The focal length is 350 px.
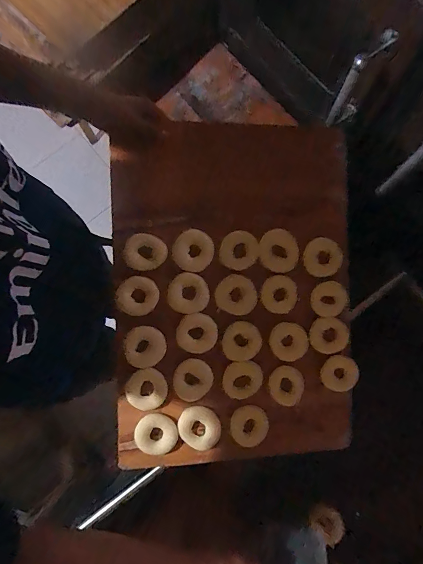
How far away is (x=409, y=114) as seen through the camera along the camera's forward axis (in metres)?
0.735

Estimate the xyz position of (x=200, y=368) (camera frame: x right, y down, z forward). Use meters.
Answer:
(-0.019, 0.155, 0.626)

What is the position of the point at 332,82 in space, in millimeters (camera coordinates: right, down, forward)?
(283, -466, 818)

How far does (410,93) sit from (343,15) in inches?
7.86

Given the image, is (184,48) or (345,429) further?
(184,48)

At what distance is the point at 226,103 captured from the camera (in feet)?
3.501

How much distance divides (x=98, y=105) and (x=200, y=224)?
0.882ft

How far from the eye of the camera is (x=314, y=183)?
0.670 m

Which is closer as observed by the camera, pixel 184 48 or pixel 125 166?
pixel 125 166

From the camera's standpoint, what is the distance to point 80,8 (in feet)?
2.671

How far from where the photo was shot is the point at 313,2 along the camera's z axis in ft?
2.341

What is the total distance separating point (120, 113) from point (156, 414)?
529 millimetres

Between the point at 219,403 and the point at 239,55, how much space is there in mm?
968

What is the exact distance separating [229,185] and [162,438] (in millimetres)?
470

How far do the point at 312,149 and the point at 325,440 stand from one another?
21.57 inches

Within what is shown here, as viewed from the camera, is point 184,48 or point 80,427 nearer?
point 184,48

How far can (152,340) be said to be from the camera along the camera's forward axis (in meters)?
0.606

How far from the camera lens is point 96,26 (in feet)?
2.602

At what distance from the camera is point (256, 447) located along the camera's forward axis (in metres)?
0.630

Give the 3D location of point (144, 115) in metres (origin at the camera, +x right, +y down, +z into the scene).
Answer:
(-0.115, -0.288, 0.604)

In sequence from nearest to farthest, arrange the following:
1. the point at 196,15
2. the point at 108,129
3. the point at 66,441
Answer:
1. the point at 108,129
2. the point at 196,15
3. the point at 66,441

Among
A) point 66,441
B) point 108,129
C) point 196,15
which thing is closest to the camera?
point 108,129

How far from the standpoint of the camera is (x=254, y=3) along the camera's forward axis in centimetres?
84.9
